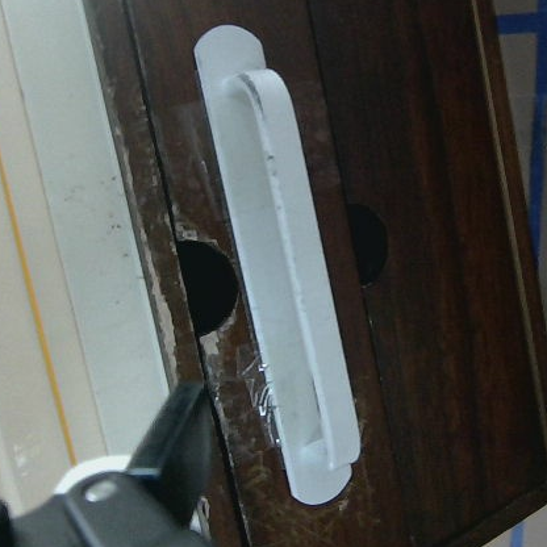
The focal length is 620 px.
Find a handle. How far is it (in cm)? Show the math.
Position in the image: (246, 95)
Opposite edges: (231, 25), (334, 496)
Size in the image = √((334 - 231)² + (496 - 25)²) = 482 px
Physical size ≈ 20.5 cm
Depth = focal length · physical size / size in the image = 620 · 20.5 / 482 = 26.4 cm
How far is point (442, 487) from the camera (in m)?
0.310
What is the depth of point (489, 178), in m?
0.326
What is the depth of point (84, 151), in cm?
22.8
